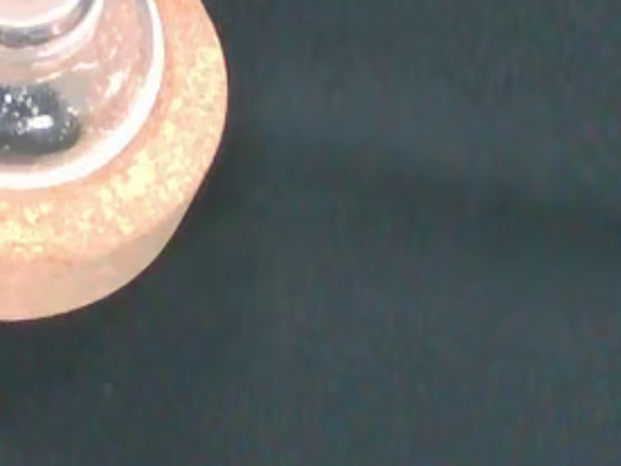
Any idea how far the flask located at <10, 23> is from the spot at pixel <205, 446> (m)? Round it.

0.09 m

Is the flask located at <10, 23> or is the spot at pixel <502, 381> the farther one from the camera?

the spot at pixel <502, 381>

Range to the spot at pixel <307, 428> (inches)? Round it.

11 in

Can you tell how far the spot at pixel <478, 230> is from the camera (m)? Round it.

0.30 m

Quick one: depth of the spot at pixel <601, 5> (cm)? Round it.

34 cm

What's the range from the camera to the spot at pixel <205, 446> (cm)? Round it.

26 cm

